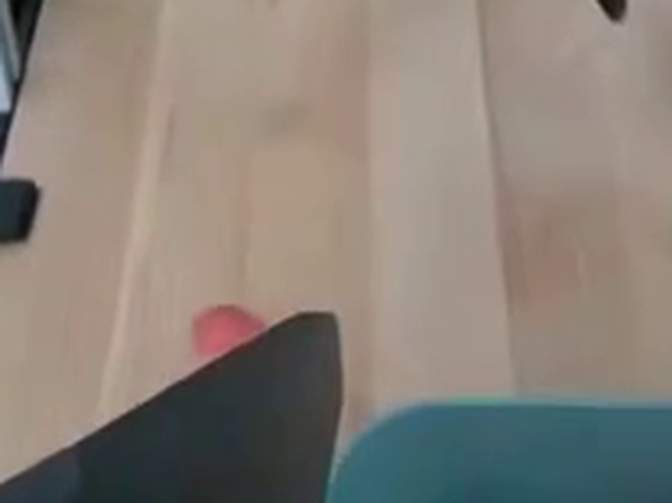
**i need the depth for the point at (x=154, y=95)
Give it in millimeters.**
458 millimeters

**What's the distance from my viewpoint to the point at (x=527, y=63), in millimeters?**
421 millimeters

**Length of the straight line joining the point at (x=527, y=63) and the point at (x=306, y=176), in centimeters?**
10.0 centimeters

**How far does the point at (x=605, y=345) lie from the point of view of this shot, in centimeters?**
34.4 centimeters

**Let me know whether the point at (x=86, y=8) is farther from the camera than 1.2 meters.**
No

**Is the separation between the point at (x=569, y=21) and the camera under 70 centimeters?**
Yes

